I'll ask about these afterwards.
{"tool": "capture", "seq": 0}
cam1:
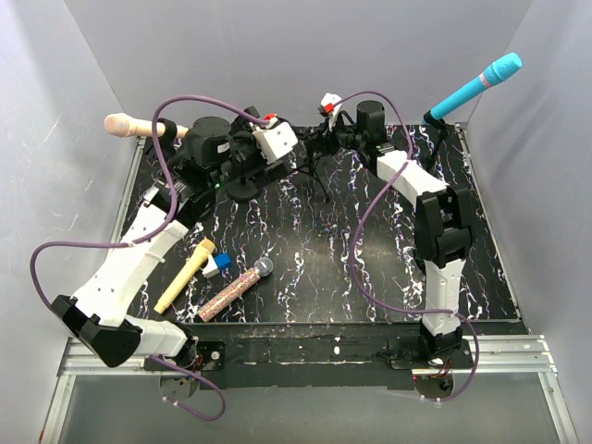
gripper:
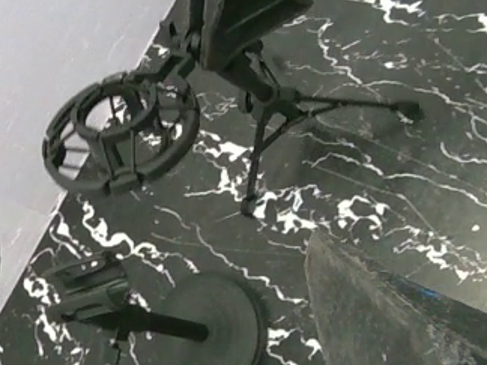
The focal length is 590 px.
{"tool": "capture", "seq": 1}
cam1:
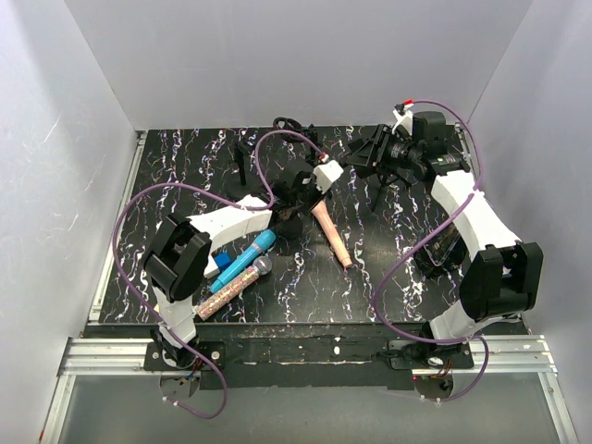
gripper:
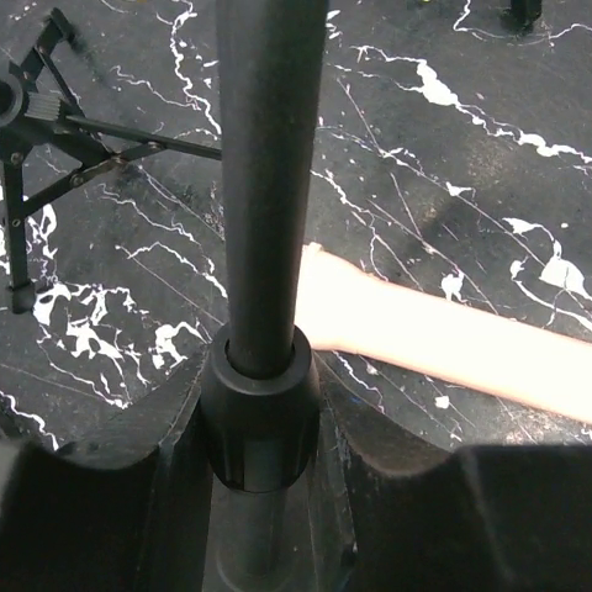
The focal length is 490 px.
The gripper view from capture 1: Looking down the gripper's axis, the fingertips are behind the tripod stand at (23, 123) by 0.103 metres.
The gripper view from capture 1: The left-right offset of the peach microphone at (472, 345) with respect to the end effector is 0.087 metres right.
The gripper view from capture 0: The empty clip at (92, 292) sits 0.247 metres from the gripper's fingertips.
